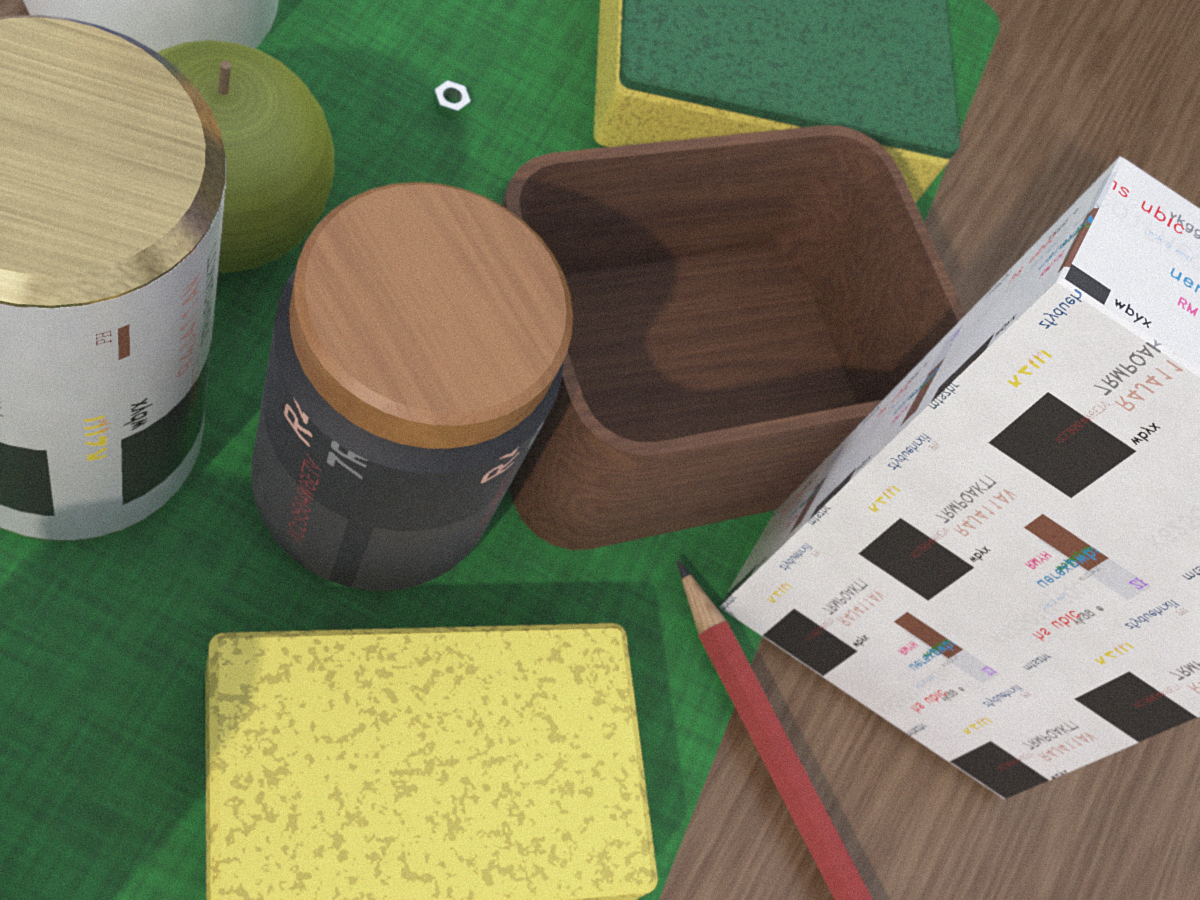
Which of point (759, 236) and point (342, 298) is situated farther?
point (759, 236)

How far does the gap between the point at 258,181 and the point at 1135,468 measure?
21.9 cm

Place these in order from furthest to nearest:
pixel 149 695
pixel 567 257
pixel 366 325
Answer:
pixel 567 257 > pixel 149 695 > pixel 366 325

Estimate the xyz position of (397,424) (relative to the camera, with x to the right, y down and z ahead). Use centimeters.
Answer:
(-4.1, -0.5, 29.8)

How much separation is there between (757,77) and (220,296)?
0.573 ft

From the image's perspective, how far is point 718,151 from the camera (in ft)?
1.308

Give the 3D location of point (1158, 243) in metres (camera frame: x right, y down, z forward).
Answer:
(0.102, -0.038, 0.267)

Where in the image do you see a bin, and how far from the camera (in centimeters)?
(719, 322), 44.5 centimeters

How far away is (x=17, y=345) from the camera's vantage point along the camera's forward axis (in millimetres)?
274

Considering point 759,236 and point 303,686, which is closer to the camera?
point 303,686

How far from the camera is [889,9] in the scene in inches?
18.81

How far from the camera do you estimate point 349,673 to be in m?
0.338

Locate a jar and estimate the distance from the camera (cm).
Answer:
[406, 382], 29.7 cm

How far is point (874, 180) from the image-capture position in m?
0.417

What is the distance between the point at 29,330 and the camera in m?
0.269

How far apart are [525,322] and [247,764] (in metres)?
0.115

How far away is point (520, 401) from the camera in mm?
304

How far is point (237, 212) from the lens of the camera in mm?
369

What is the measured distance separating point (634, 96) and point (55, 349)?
0.718 feet
